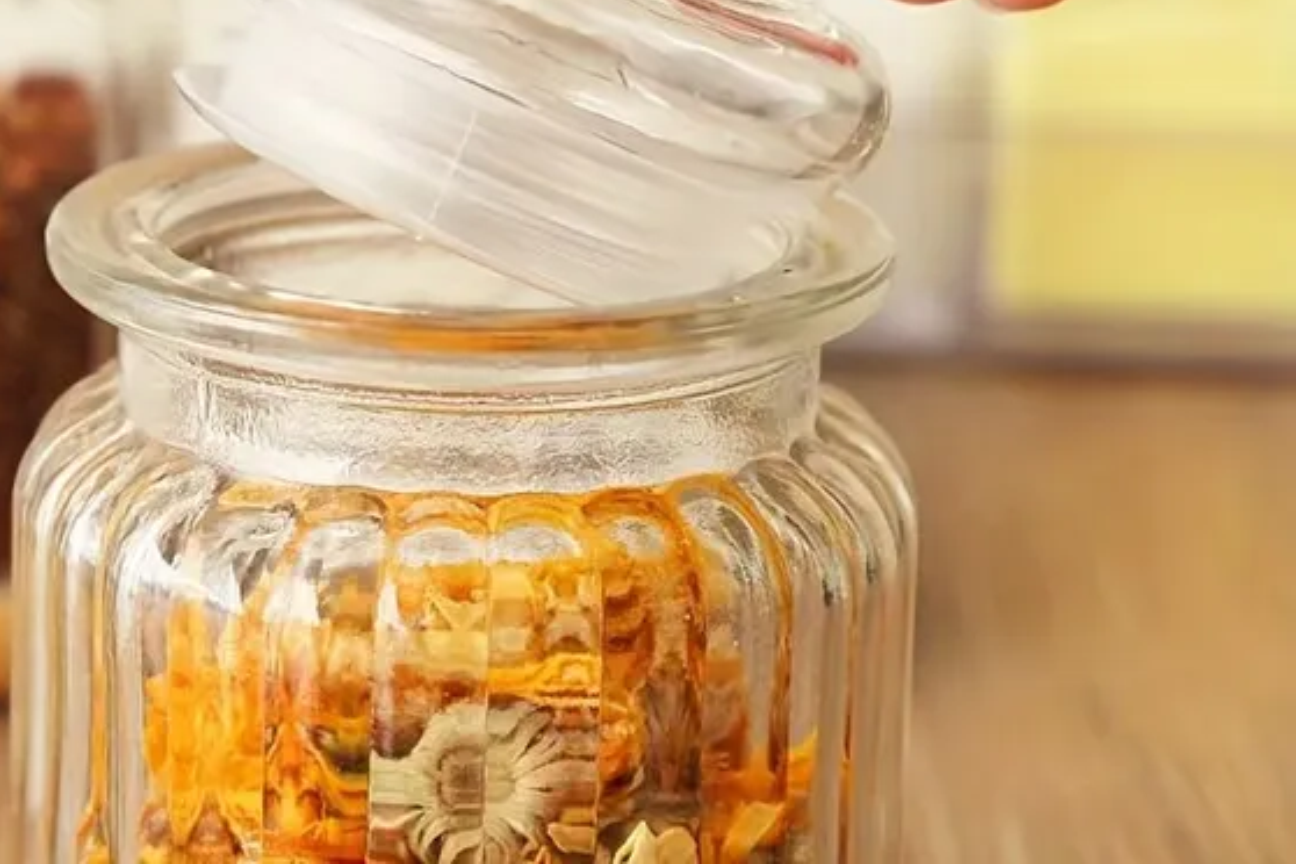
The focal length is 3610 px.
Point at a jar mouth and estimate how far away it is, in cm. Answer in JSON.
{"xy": [333, 333], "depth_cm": 36.5}
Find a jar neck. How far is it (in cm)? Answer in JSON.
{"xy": [461, 426], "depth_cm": 37.7}
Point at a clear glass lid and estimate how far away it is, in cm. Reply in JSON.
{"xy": [537, 38], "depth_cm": 36.8}
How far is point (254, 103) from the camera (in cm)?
38.3
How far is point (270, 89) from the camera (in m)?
0.383
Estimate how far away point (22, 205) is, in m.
0.540
